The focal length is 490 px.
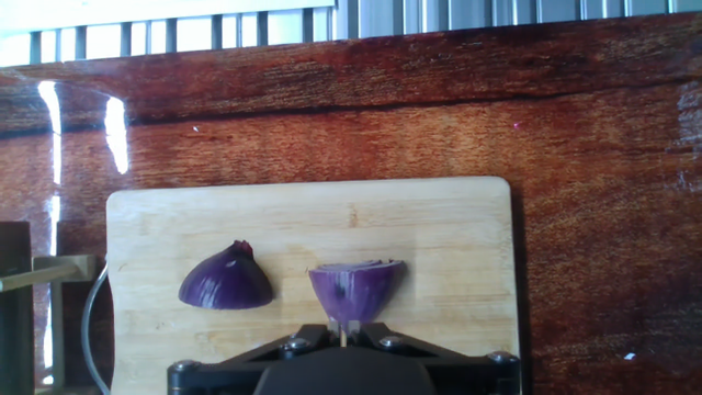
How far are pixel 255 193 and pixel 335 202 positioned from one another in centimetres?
6.7

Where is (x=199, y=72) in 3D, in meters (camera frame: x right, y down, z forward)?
(-0.136, -0.105, 0.434)

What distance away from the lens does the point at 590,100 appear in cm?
43.4

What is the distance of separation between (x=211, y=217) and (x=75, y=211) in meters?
0.122

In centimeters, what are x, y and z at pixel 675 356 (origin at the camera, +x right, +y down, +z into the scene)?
(27.3, 13.9, 42.3)

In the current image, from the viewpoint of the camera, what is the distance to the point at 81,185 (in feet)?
1.407

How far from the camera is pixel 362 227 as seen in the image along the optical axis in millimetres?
411

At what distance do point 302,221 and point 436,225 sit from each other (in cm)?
11.1

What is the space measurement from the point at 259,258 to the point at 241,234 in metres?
0.025

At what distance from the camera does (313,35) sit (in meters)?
0.438

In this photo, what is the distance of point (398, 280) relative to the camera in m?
0.404

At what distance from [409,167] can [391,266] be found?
0.093 meters

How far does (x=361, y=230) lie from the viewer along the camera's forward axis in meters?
0.411

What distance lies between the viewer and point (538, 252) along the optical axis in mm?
427

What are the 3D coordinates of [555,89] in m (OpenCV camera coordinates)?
(0.176, -0.090, 0.435)

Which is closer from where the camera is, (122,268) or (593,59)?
(122,268)

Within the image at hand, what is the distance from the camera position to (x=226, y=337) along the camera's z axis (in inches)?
15.97

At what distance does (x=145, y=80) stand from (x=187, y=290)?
0.611ft

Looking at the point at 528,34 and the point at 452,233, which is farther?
the point at 528,34

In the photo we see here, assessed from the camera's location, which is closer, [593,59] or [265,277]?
[265,277]

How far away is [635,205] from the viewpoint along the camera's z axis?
16.90 inches
